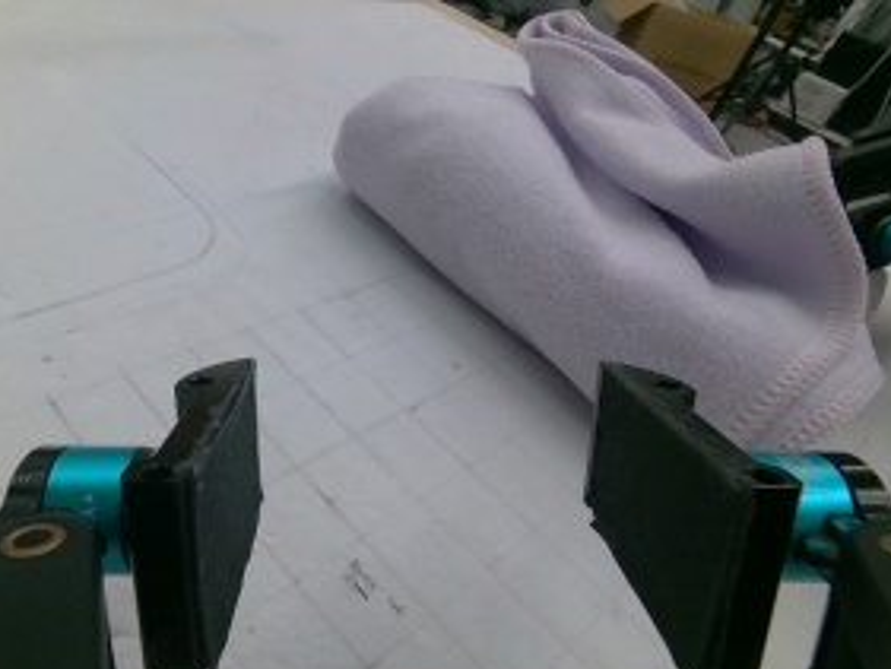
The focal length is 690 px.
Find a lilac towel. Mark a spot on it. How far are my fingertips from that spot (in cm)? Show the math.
Where the fingertips would meet: pixel (417, 426), depth: about 11.4 cm
Lilac towel: pixel (623, 239), depth: about 20.3 cm
Ahead = object depth - fingertip depth = 20.3 - 11.4 = 8.9 cm
Right of the fingertips: about 6.9 cm
Down from the fingertips: about -4.9 cm
Straight-line distance = sqrt(ahead^2 + right^2 + down^2) = sqrt(8.9^2 + 6.9^2 + (-4.9)^2) = 12.3 cm
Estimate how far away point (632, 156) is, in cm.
22.0
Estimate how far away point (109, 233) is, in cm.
22.0
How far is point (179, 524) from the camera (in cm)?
7.0
